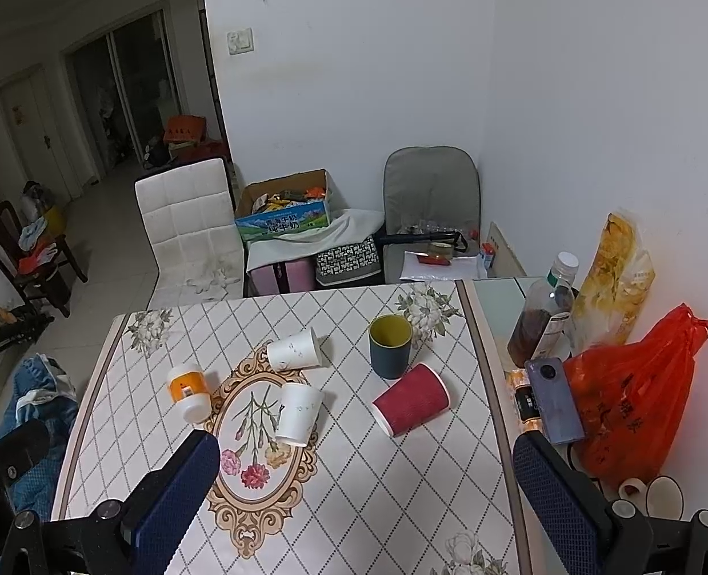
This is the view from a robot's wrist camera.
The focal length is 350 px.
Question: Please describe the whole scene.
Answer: A table with a patterned floral cloth stands in a white-walled room, with several cups on it, some upright and some lying down. Along its right side are a bottle of dark liquid, a phone and plastic bags. Behind it are two chairs and a box of assorted items, and a hallway with doors opens up at the left.

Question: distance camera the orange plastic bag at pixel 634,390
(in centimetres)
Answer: I'd estimate 40.5 cm.

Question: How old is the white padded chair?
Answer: The photo can't show how old the chair is, so I can't tell.

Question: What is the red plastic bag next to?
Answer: The red plastic bag is next to a bluish phone, near the wall on the right.

